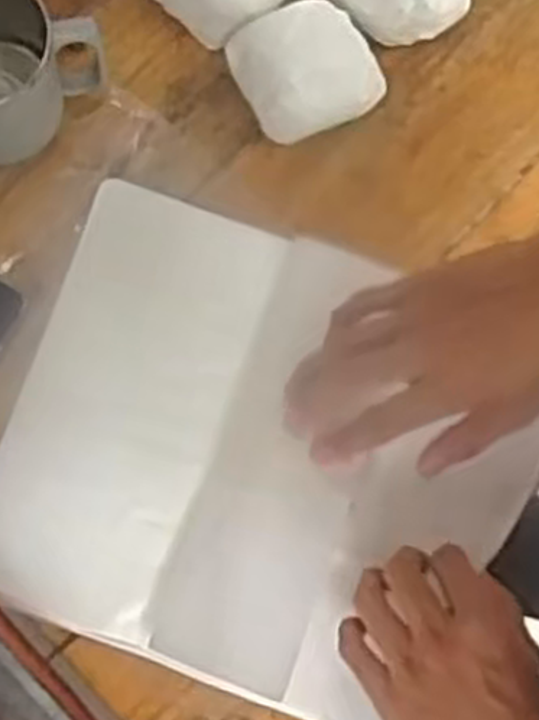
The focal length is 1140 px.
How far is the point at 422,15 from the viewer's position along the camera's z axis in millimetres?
685

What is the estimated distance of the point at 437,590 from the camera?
621 mm

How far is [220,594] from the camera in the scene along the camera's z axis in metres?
0.658

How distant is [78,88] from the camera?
2.236 feet

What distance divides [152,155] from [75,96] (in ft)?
0.197

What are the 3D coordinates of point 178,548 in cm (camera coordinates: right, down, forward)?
(-5.2, 10.6, 66.4)

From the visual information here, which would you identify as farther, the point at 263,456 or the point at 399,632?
the point at 263,456

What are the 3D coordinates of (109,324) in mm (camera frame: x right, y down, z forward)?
(-95, -21, 673)

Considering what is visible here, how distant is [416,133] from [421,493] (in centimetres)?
22.0

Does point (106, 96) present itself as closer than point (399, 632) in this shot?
No

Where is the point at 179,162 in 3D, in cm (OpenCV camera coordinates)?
(-5.4, -12.0, 68.7)

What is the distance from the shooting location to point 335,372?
2.016 ft

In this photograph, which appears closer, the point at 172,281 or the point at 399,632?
the point at 399,632

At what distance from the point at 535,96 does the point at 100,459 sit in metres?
0.351

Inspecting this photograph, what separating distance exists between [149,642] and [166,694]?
32 mm

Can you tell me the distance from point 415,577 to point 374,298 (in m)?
0.147

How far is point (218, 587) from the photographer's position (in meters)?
0.659

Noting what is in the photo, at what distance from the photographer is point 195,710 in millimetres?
654

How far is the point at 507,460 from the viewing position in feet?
2.096

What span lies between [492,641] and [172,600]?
0.176 meters

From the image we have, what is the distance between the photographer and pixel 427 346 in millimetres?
595
